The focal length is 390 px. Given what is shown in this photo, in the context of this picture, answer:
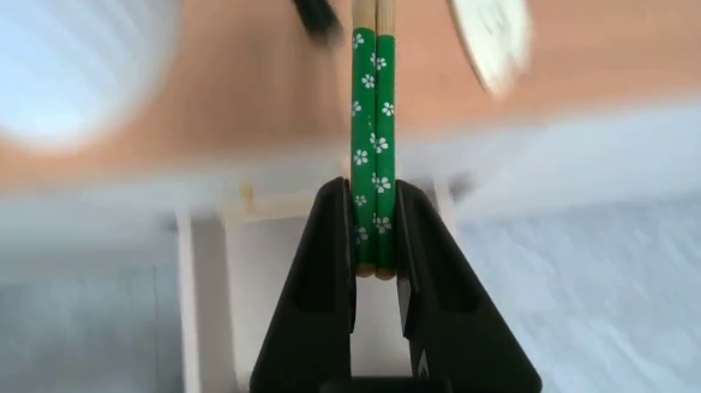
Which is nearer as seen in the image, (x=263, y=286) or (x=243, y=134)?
(x=243, y=134)

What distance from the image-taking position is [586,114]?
25.0 centimetres

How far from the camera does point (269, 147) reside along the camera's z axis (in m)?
0.24

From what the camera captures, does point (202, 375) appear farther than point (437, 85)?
Yes

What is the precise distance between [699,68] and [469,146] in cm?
14.9

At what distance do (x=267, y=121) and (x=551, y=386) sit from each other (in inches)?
38.68

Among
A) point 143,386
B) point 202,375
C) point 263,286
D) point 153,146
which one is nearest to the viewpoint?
point 153,146

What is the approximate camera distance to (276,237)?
0.62 m

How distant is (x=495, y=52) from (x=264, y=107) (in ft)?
0.50

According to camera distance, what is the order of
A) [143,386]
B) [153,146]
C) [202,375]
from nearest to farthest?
[153,146]
[202,375]
[143,386]

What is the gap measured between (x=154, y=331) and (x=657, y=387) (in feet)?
3.94

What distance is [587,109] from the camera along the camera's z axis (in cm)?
25.0

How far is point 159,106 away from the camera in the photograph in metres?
0.25

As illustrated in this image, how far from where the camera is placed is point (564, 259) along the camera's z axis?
964 mm

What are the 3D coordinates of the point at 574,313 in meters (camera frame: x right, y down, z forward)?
(0.533, 0.279, 0.941)

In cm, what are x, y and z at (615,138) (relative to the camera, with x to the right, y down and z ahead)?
(20.8, -4.6, 31.4)

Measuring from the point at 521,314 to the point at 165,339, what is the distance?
33.90 inches

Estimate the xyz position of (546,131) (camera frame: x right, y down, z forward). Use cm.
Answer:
(13.3, -4.4, 27.1)

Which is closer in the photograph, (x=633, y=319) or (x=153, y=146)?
(x=153, y=146)

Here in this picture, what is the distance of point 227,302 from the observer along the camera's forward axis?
576 millimetres

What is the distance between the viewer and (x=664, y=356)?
92.8cm

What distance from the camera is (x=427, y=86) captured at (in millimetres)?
255

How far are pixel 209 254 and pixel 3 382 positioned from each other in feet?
2.88
